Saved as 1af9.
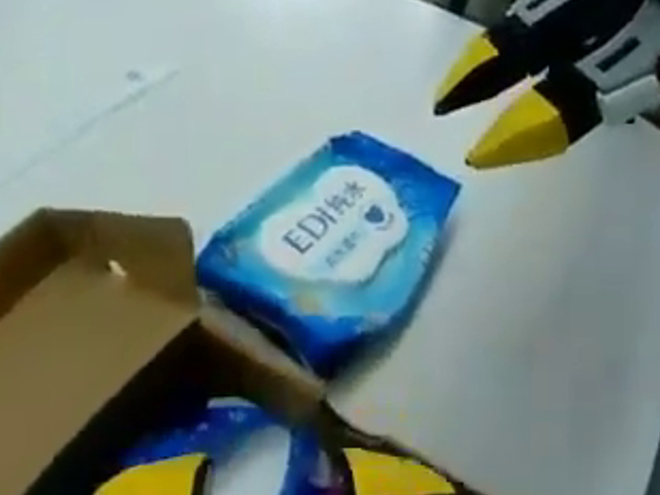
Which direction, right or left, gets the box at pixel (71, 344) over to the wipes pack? right
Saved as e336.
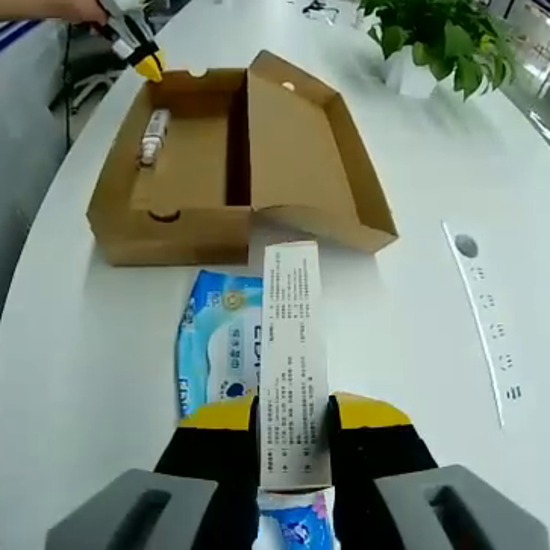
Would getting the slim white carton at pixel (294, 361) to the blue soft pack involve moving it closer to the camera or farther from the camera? farther
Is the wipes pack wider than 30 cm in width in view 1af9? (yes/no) no
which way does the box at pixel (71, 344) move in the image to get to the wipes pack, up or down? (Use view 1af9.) up
